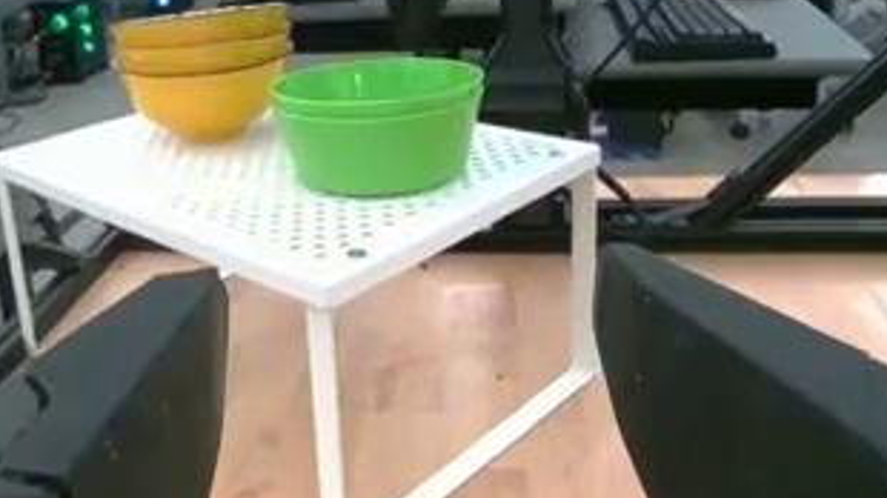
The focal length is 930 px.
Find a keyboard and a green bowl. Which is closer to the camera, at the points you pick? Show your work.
Keyboard: pixel (693, 32), depth: about 106.4 cm
Green bowl: pixel (381, 155), depth: about 47.7 cm
Comparison: 47.7 < 106.4
Closer to the camera: green bowl
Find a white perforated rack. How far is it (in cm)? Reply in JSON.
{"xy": [210, 198], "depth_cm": 50.9}
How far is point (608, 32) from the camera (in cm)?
117.6
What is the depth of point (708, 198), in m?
0.75
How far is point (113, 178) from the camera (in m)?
0.55
